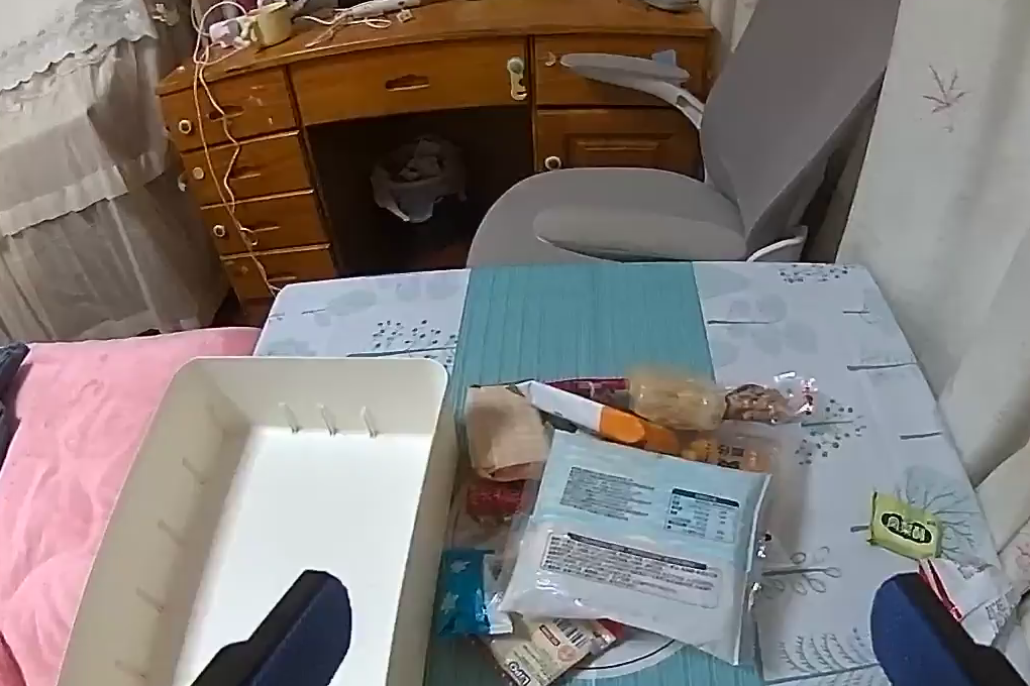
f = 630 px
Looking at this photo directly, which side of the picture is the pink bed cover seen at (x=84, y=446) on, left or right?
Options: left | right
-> left
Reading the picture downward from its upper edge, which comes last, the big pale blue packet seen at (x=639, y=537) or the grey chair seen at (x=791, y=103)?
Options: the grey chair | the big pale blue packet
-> the big pale blue packet
